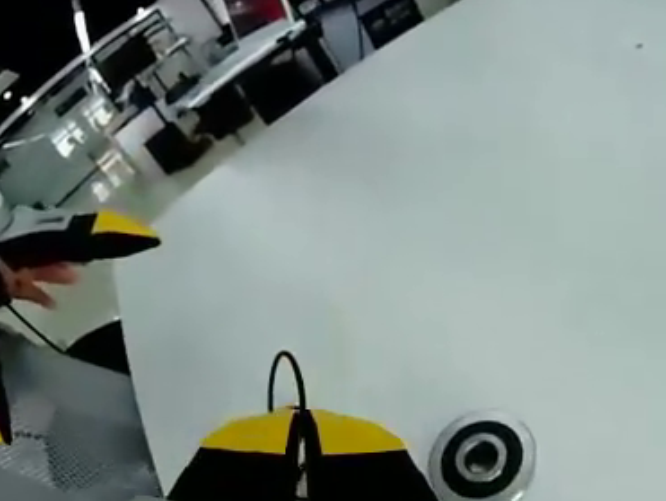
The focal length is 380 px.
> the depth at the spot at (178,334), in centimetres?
Approx. 28.8 centimetres
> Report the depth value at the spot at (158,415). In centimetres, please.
Approx. 22.9 centimetres
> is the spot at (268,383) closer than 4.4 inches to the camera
No
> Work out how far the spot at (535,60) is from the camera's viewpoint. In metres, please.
Approx. 0.354 metres
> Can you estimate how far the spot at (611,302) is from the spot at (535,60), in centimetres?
Approx. 33.4 centimetres
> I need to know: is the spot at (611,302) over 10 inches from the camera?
No
